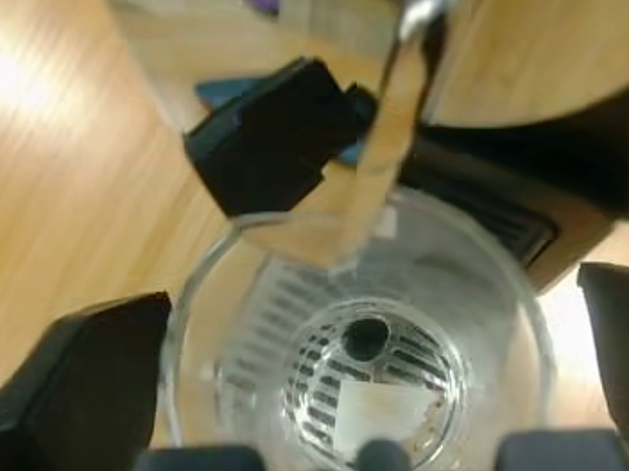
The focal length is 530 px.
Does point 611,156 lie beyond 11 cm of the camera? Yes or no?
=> no
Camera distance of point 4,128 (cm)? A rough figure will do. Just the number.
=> 26
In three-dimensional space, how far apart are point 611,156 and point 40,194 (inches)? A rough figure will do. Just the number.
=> 9
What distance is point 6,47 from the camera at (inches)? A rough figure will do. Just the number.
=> 11
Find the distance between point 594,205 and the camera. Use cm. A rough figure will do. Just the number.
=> 8
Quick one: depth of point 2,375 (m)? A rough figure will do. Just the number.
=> 0.22
